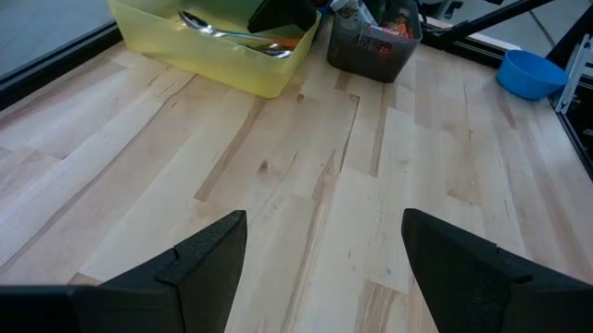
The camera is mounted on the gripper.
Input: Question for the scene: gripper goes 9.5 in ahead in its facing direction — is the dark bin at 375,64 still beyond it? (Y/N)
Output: Y
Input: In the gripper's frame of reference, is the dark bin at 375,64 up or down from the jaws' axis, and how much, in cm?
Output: Move 5.0 cm up.
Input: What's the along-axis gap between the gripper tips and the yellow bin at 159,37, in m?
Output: 0.327 m or so.
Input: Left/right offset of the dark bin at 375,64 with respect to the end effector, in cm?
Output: 11.2 cm to the right or so.
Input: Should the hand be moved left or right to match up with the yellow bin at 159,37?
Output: Hmm, left.
